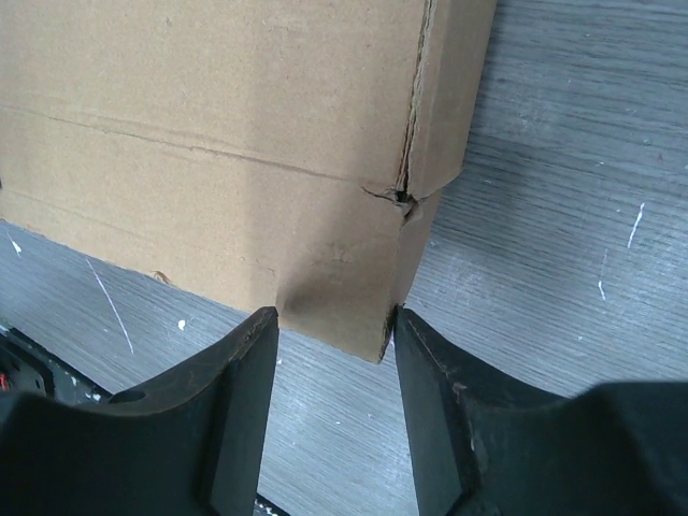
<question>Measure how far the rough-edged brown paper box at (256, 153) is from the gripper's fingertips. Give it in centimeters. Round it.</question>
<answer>~6 centimeters</answer>
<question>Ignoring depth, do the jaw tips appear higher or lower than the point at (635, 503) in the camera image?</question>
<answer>higher</answer>
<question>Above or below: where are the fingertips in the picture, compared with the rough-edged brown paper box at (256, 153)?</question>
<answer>below</answer>
